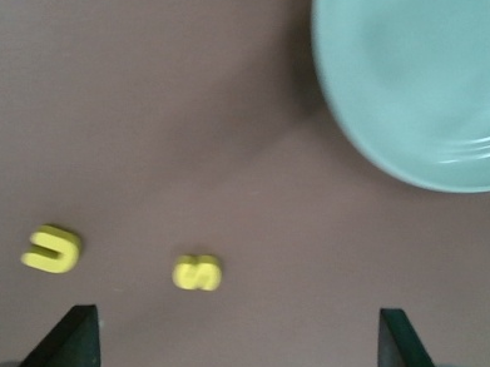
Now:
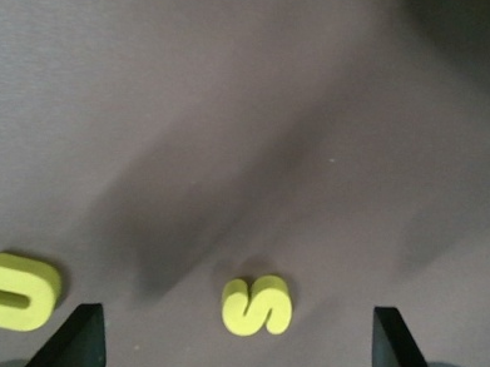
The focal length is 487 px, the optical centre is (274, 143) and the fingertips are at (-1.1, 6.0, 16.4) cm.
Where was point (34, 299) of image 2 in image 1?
[64, 254]
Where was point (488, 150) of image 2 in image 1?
[346, 197]
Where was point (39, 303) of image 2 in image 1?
[67, 257]
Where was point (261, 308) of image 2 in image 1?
[200, 275]
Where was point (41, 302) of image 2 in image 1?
[68, 256]
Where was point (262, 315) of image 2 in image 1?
[201, 279]
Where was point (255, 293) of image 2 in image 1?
[197, 265]
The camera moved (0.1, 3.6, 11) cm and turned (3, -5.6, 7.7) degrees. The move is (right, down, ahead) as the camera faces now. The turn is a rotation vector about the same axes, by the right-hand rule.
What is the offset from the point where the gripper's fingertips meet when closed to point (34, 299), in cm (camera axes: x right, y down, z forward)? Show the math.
In image 1: (64, 254)
Lens distortion: small
With the camera's turn undone = (64, 254) rotated by (-3, 5.6, -7.7) degrees = (133, 300)
Disparity in x = 133 - 34 = 99 px
Pixels from centre = 133 - 274 = -141 px
Depth = (focal length * move right - pixels from centre * move ahead) / disparity = (487 * 0.1 - (-141) * 11) / 99 = (48.7 - (-1551)) / 99 = 1599.7 / 99 = 16.2 cm
Right of the camera ≈ -8.1 cm
Down from the camera ≈ 5.3 cm
From the fingertips = (right, down, depth) - fingertips = (-8.1, 5.3, 16.2) - (-1.1, 6.0, 16.4) = (-7.0, -0.7, -0.2) cm
Between the fingers? no
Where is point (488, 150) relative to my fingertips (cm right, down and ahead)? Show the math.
In image 1: (346, 197)
Lens distortion: small
With the camera's turn undone = (346, 197) rotated by (-3, 5.6, -7.7) degrees = (405, 211)
Disparity in x = 405 - 488 = -83 px
Pixels from centre = 405 - 274 = 131 px
Depth = (focal length * move right - pixels from centre * move ahead) / disparity = (487 * 0.1 - 131 * 11) / (-83) = (48.7 - 1441) / (-83) = -1392.3 / (-83) = 16.8 cm
Right of the camera = (x - centre x) * depth / focal length = (488 - 274) * 16.8 / 487 = 7.4 cm
Down from the camera = (y - centre y) * depth / focal length = (150 - 143) * 16.8 / 487 = 0.2 cm
From the fingertips = (right, down, depth) - fingertips = (7.4, 0.2, 16.8) - (-1.1, 6.0, 16.4) = (8.5, -5.8, 0.4) cm
Between the fingers? no
